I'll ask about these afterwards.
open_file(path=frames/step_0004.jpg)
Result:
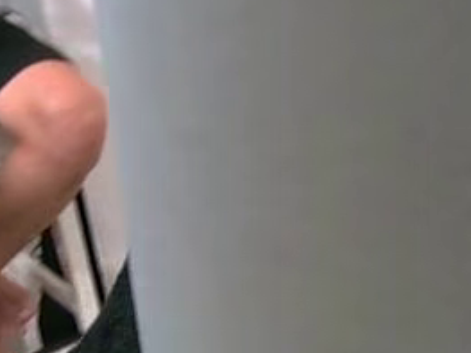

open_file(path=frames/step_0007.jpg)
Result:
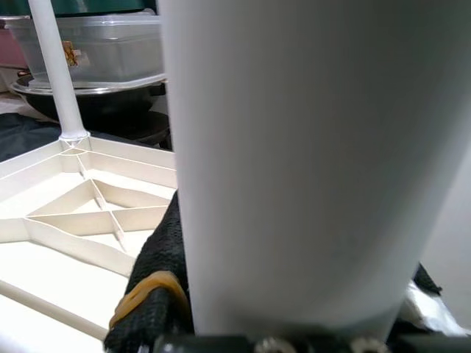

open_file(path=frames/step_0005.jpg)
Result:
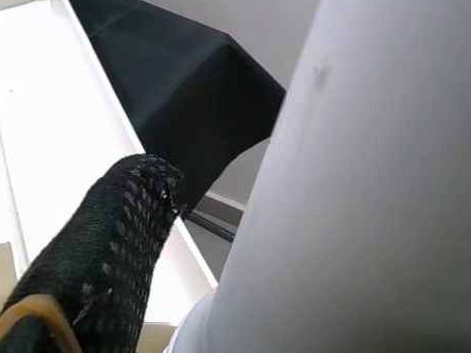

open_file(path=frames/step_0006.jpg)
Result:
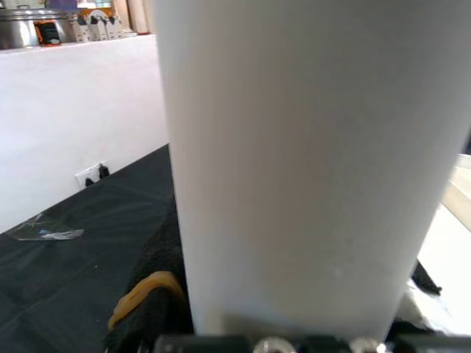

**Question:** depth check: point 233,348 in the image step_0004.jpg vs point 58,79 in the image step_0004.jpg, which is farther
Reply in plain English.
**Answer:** Depth comparison of point 233,348 in the image step_0004.jpg and point 58,79 in the image step_0004.jpg: the farther is point 58,79 in the image step_0004.jpg.

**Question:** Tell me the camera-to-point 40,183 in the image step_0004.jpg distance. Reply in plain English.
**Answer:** The camera sees point 40,183 in the image step_0004.jpg at a depth of 97.7 cm.

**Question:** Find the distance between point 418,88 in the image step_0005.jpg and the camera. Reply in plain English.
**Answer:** From the lens, point 418,88 in the image step_0005.jpg is about 5.1 cm away.

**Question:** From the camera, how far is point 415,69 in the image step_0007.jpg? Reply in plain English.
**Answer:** Measured from the camera, point 415,69 in the image step_0007.jpg is 4.4 cm away.

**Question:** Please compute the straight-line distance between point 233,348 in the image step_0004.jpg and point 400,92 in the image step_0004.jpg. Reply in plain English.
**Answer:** Point 233,348 in the image step_0004.jpg and point 400,92 in the image step_0004.jpg sit about 2.6 cm from each other.

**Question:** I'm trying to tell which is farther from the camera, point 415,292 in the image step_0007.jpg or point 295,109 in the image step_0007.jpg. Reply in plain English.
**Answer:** In terms of distance to the camera, between point 415,292 in the image step_0007.jpg and point 295,109 in the image step_0007.jpg the larger belongs to point 415,292 in the image step_0007.jpg.

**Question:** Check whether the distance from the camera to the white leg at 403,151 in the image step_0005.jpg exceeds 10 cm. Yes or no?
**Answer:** no

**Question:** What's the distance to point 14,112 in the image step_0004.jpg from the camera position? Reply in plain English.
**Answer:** From where the picture was taken, point 14,112 in the image step_0004.jpg is about 94.9 cm away.

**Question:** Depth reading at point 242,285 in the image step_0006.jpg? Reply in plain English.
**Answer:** In camera coordinates, point 242,285 in the image step_0006.jpg has a depth of 6.3 cm.

